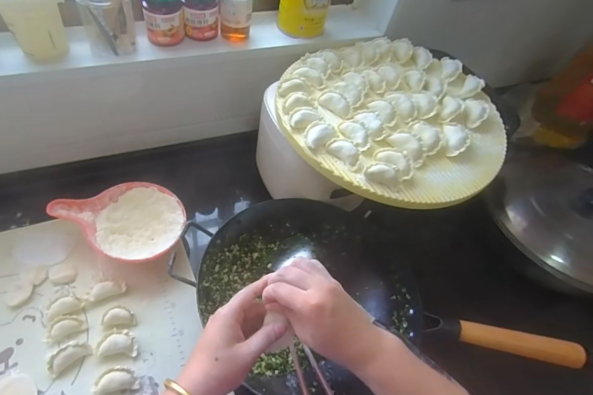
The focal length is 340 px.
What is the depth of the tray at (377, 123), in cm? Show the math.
Edges: (278, 124), (504, 124)
True size ≈ 38.9 cm
Apparent size = 504 - 278 = 226 px
Depth = focal length × true size / apparent size = 340 × 38.9 / 226 = 58.5 cm
